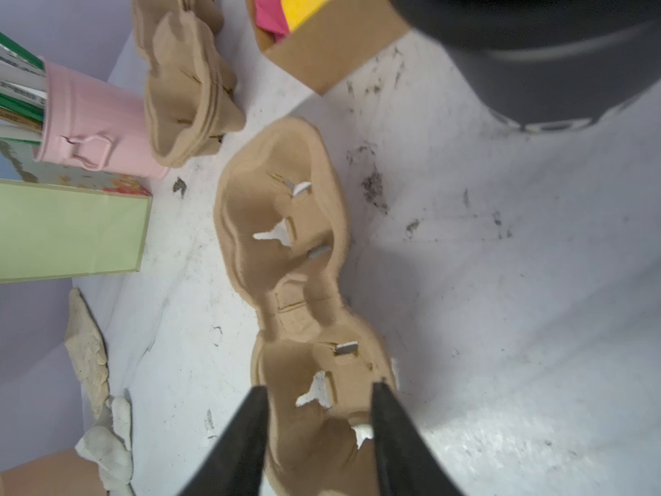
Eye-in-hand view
[INFO] depth of point x=174, y=376 (cm): 33.6
[INFO] depth of point x=22, y=113 (cm): 21.9
[INFO] depth of point x=476, y=226 (cm): 14.9
[INFO] depth of point x=355, y=60 (cm): 17.8
